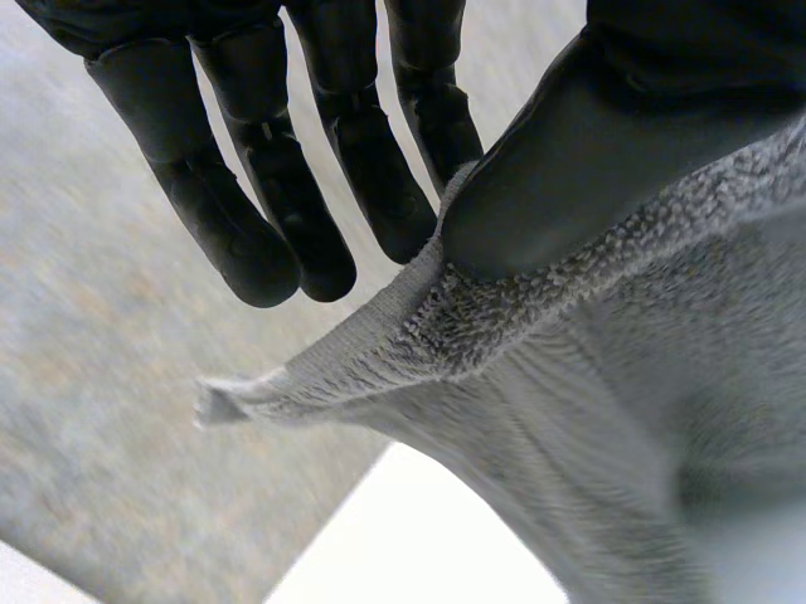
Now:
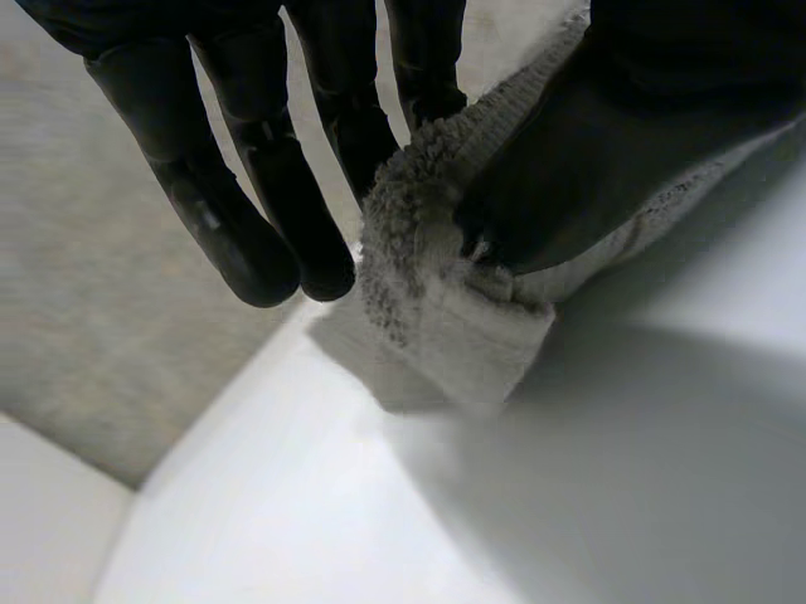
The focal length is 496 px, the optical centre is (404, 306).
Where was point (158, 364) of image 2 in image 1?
[240, 539]
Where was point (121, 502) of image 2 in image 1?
out of view
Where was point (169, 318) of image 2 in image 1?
[252, 495]
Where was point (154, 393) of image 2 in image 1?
[235, 567]
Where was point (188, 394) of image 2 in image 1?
[266, 566]
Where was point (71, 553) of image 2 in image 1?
out of view
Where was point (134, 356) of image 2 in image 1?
[219, 533]
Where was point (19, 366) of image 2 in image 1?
[116, 552]
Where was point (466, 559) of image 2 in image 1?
out of view
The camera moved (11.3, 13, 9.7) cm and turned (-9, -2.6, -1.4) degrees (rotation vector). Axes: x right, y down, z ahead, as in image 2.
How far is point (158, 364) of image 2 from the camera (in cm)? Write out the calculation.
Same point in image 1: (240, 539)
Lens distortion: small
With the camera's turn undone = (240, 539) rotated by (9, 2.6, 1.4) degrees = (269, 444)
Parallax in x = 269 - 158 = 111 px
Pixels from centre = 269 - 404 = -135 px
Depth = (focal length * move right - pixels from centre * move ahead) / parallax = (496 * 11.3 - (-135) * 9.7) / 111 = (5604.8 - (-1309.5)) / 111 = 6914.3 / 111 = 62.3 cm
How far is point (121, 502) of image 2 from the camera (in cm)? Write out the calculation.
Same point in image 1: out of view, so can't triangulate
Depth by eye ~ 58.6 cm
